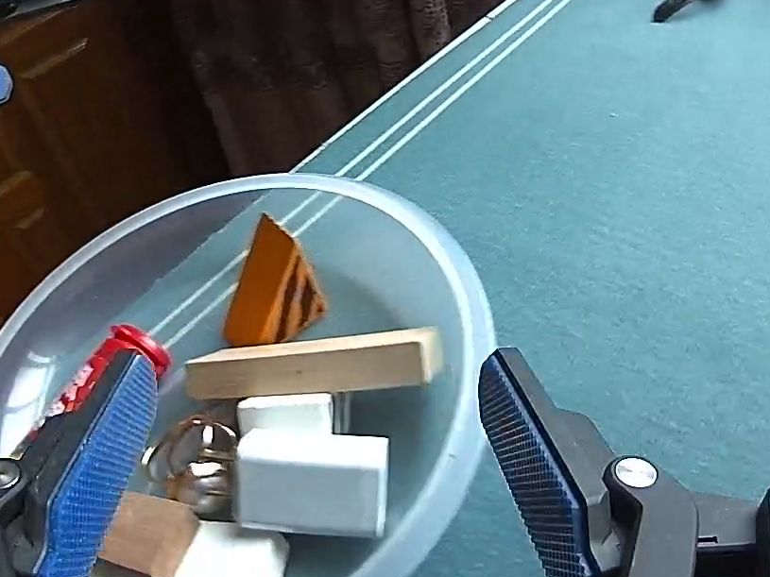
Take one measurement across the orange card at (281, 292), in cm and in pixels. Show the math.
Actual size: about 3.8 cm
Edges: (239, 277), (325, 309)
Apparent size = sqrt((325 - 239)^2 + (309 - 277)^2) = 92 px
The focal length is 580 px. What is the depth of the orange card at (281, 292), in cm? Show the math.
Depth = focal length * actual size / apparent size = 580 * 3.8 / 92 = 24.0 cm
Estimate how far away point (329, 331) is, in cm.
23.4
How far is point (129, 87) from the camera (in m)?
1.134
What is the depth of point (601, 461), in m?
0.077
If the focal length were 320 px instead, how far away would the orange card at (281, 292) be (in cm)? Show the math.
Depth = focal length * actual size / apparent size = 320 * 3.8 / 92 = 13.2 cm
